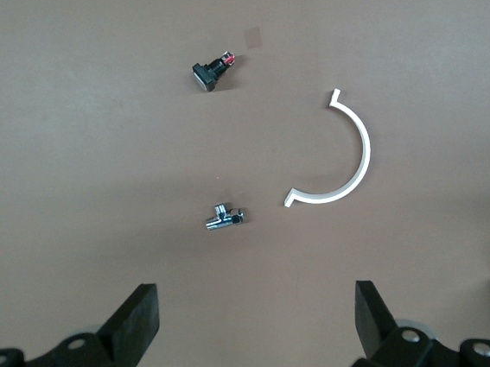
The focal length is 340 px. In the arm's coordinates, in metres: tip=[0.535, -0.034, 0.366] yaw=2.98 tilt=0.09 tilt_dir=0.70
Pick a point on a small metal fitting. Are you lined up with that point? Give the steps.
Small metal fitting: at (225, 216)
Spot straight below the gripper: (286, 166)
Gap right in the picture ≈ -0.096 m
Gap up in the picture ≈ -0.076 m
Picture right, in the arm's axes = (cos(yaw), sin(yaw)) = (cos(2.98), sin(2.98)) = (-0.987, 0.161)
Picture up, in the arm's axes = (-sin(yaw), cos(yaw)) = (-0.161, -0.987)
Move = gap right × picture right + gap up × picture up = -0.096 × (-0.987, 0.161) + (-0.076) × (-0.161, -0.987) = (0.107, 0.060) m
Target = tip + move = (0.535, -0.034) + (0.107, 0.060) = (0.642, 0.026) m
Distance to move = √(0.107² + 0.060²) = 0.123 m
Lined up (within 0.02 m)? 0.123 ≥ 0.02, so no
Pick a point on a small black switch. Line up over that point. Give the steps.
Small black switch: at (211, 72)
Spot straight below the gripper: (286, 166)
Gap right in the picture ≈ -0.103 m
Gap up in the picture ≈ 0.143 m
Picture right, in the arm's axes = (cos(yaw), sin(yaw)) = (cos(2.98), sin(2.98)) = (-0.987, 0.161)
Picture up, in the arm's axes = (-sin(yaw), cos(yaw)) = (-0.161, -0.987)
Move = gap right × picture right + gap up × picture up = -0.103 × (-0.987, 0.161) + 0.143 × (-0.161, -0.987) = (0.079, -0.158) m
Target = tip + move = (0.535, -0.034) + (0.079, -0.158) = (0.614, -0.192) m
Distance to move = √(0.079² + (-0.158)²) = 0.177 m
Lined up to begin with (within 0.02 m)? 0.177 ≥ 0.02, so no
